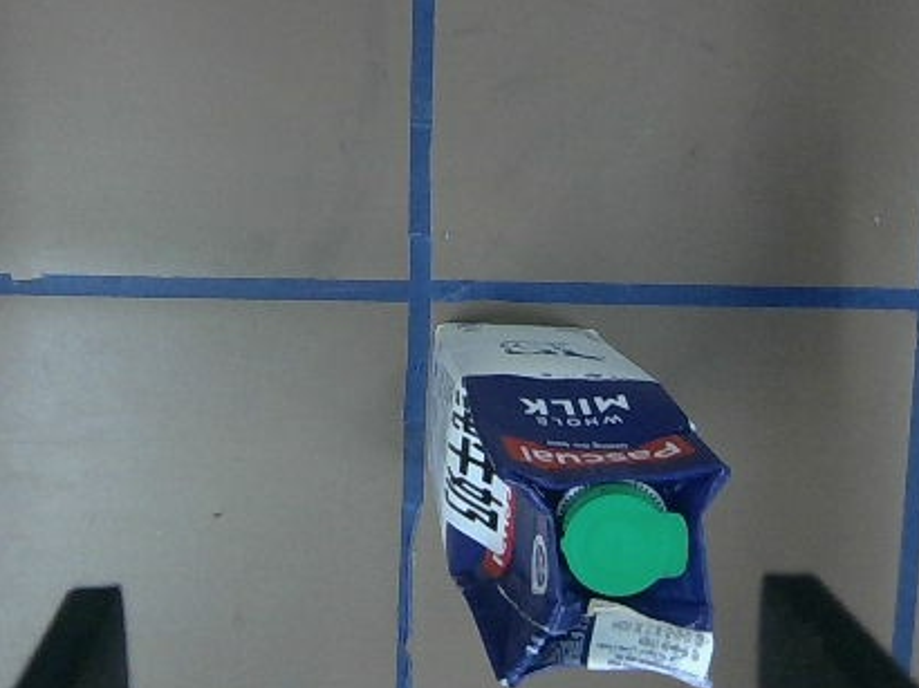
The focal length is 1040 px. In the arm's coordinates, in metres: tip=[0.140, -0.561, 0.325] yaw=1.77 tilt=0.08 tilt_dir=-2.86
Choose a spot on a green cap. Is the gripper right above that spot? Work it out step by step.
Green cap: pixel (626, 541)
Where the gripper would land: (392, 331)
Error right in the image ≈ 0.062 m
Error up in the image ≈ -0.037 m
Image right, in the arm's axes = (cos(yaw), sin(yaw)) = (cos(1.77), sin(1.77)) = (-0.198, 0.980)
Image up, in the arm's axes = (-sin(yaw), cos(yaw)) = (-0.980, -0.198)
Move = error right × image right + error up × image up = 0.062 × (-0.198, 0.980) + (-0.037) × (-0.980, -0.198) = (0.024, 0.068) m
New position = tip + move = (0.140, -0.561) + (0.024, 0.068) = (0.164, -0.493) m
Length of the move = √(0.024² + 0.068²) = 0.072 m
Lined up (within 0.02 m)? 0.072 ≥ 0.02, so no
